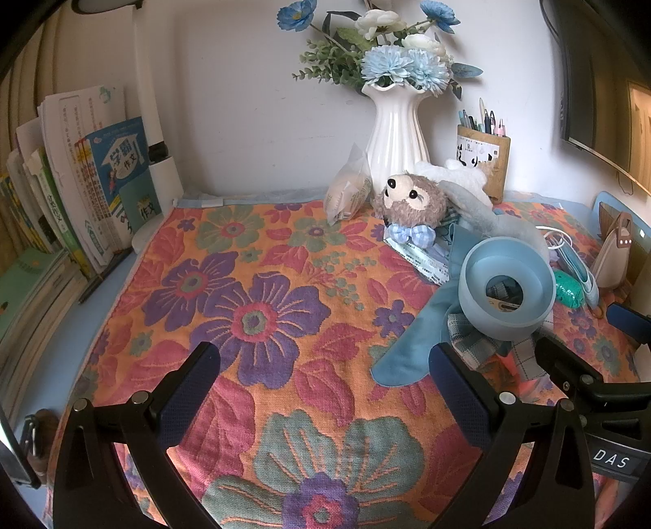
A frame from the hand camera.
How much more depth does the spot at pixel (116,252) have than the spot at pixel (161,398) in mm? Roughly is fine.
252mm.
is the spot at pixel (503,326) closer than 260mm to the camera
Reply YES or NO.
YES.
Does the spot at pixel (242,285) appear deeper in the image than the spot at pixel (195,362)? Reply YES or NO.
YES.
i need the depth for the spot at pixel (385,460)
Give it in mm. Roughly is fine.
Approximately 105mm.
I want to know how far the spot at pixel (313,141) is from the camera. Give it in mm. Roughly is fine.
I'd estimate 368mm.
